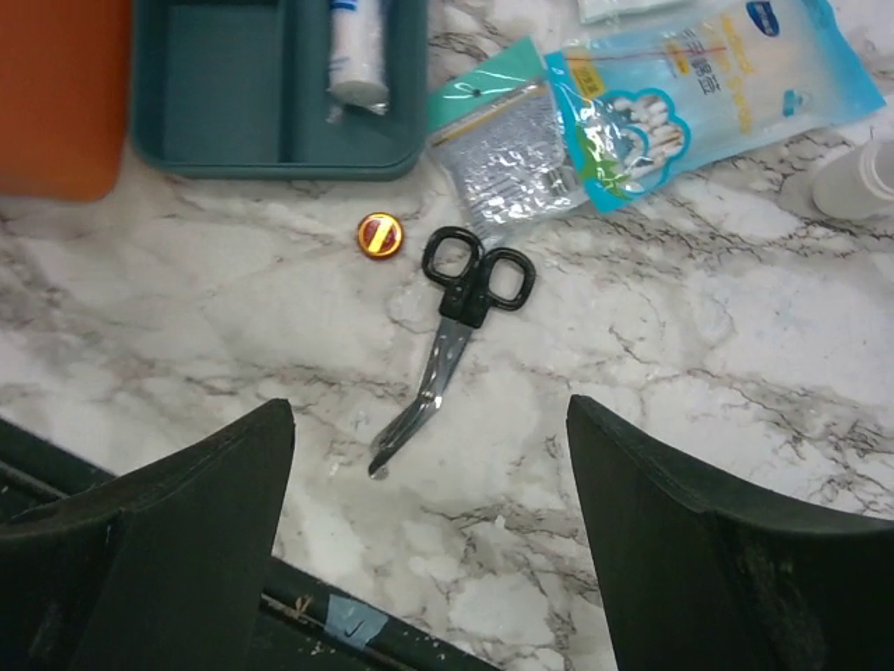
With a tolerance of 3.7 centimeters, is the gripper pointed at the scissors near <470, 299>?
No
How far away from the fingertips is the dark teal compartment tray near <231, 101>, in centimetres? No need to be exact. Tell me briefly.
The distance from the fingertips to the dark teal compartment tray near <231, 101> is 25 centimeters.
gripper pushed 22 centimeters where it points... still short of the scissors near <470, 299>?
No
